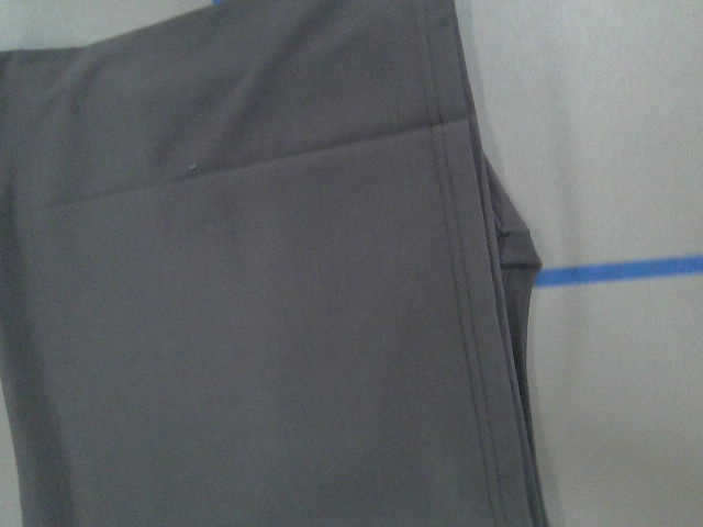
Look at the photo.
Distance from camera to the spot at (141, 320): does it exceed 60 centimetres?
No.

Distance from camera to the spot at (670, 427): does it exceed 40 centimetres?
No.

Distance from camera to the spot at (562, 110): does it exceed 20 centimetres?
Yes.

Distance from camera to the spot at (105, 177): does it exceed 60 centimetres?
No.

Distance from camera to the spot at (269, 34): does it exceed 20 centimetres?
Yes.

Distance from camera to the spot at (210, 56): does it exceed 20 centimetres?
Yes.

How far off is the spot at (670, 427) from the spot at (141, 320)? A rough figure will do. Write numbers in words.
Thirty-one centimetres.

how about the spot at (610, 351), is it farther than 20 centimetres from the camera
Yes.

